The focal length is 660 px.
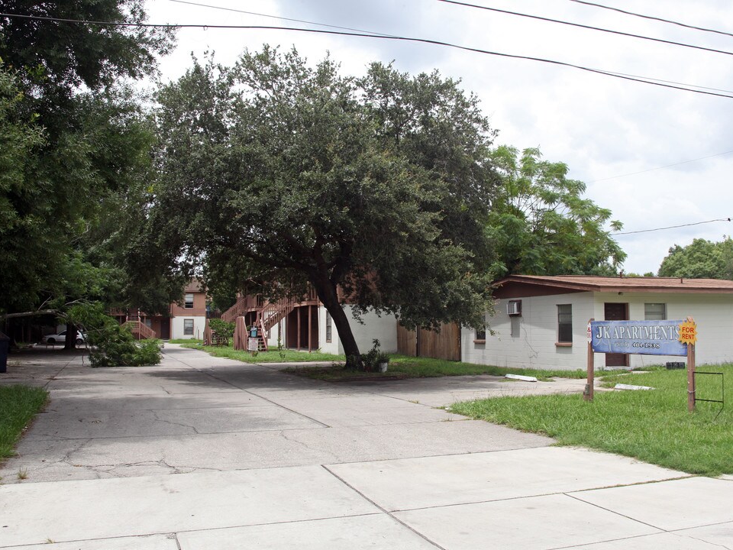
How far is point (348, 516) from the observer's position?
231 inches

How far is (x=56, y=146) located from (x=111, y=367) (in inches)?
720

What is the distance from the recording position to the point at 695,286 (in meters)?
21.8

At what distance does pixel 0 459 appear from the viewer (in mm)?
8044

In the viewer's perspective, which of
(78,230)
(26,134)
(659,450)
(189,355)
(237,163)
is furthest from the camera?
(189,355)

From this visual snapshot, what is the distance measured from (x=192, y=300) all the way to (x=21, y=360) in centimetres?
3577

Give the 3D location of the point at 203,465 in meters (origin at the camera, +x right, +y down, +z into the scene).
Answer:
(-1.95, 2.28, 7.98)

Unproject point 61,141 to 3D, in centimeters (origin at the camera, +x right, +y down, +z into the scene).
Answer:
(-470, -206, 1037)

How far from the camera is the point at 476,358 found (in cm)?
2637

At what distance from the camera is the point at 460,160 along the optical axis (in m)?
20.8

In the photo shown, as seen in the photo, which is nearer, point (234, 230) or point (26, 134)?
point (26, 134)

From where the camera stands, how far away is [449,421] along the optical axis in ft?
37.6

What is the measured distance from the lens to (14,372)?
75.5ft

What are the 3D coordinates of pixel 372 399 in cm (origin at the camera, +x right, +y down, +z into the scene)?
(13, 282, 1500)

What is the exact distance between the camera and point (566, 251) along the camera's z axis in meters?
37.4

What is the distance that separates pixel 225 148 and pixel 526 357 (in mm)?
12783

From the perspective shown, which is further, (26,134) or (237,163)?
(237,163)

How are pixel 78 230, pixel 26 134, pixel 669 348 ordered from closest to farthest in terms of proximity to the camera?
pixel 26 134 < pixel 669 348 < pixel 78 230

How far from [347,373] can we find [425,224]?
6.39 meters

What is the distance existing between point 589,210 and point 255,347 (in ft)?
65.6

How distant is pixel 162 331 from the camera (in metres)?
68.5

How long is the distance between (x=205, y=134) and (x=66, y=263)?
5.70 m
